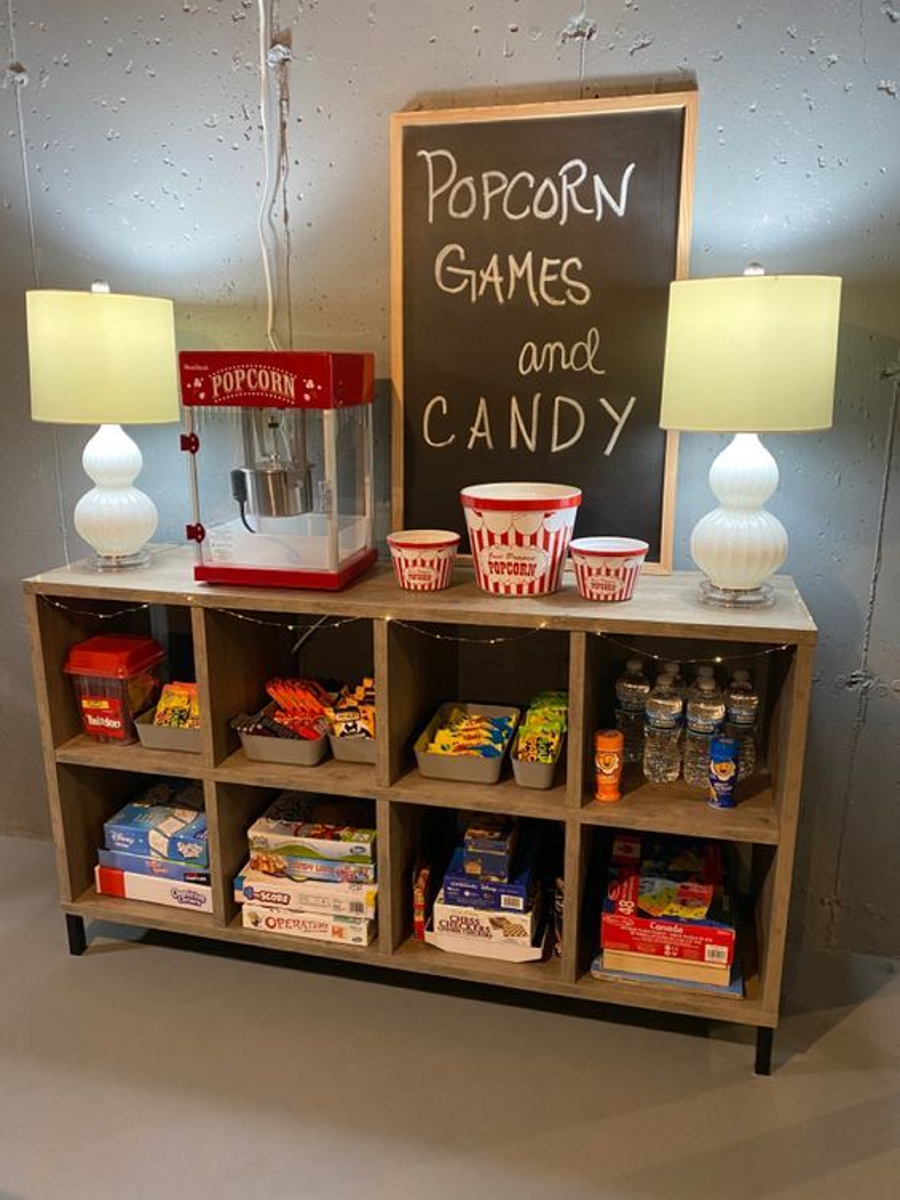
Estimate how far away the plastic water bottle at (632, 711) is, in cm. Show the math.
Edges: (637, 658), (625, 763)
Physical size ≈ 21.0 cm
Size in the image = sqrt((637 - 625)^2 + (763 - 658)^2) = 106 px
Focal length ≈ 980 px
Distance = focal length * physical size / size in the image = 980 * 21.0 / 106 = 194.2 cm
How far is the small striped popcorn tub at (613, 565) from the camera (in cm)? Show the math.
Edges: (569, 551), (648, 551)
Physical size ≈ 14.0 cm
Size in the image = 648 - 569 = 79 px
Distance = focal length * physical size / size in the image = 980 * 14.0 / 79 = 173.7 cm
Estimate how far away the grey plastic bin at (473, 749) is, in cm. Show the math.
Edges: (415, 742), (512, 742)
Physical size ≈ 18.7 cm
Size in the image = 512 - 415 = 97 px
Distance = focal length * physical size / size in the image = 980 * 18.7 / 97 = 188.9 cm
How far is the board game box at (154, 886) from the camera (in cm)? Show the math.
Edges: (94, 879), (212, 901)
Physical size ≈ 25.8 cm
Size in the image = sqrt((212 - 94)^2 + (901 - 879)^2) = 120 px
Distance = focal length * physical size / size in the image = 980 * 25.8 / 120 = 210.7 cm
